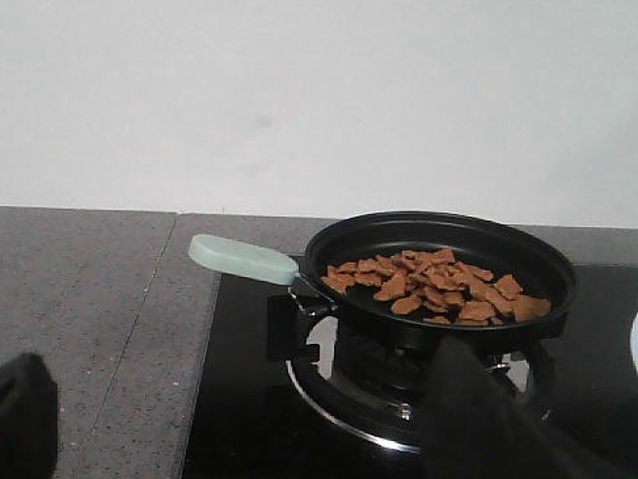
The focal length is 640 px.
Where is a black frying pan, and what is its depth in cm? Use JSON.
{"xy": [497, 247], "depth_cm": 46.3}
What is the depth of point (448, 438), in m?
0.10
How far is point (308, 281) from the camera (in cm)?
37.9
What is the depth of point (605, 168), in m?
0.66
